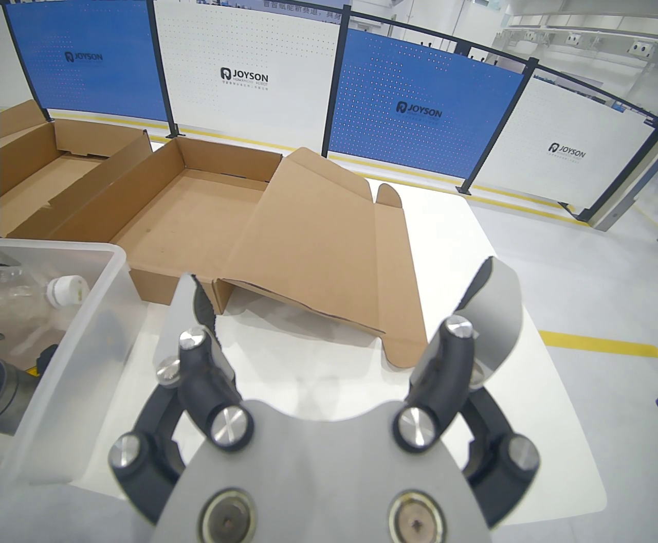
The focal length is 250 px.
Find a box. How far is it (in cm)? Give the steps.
Position in the image: (298, 231)
Endpoints: (100, 191), (414, 274)
Size in the image = sqrt((414 - 100)**2 + (274 - 191)**2) = 325 px
Real size ~ 47.8 cm
Distance from the camera = focal length * real size / size in the image = 250 * 47.8 / 325 = 36.8 cm
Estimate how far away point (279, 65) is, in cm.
191.2
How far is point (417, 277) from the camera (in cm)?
39.1
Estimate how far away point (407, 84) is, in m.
1.910
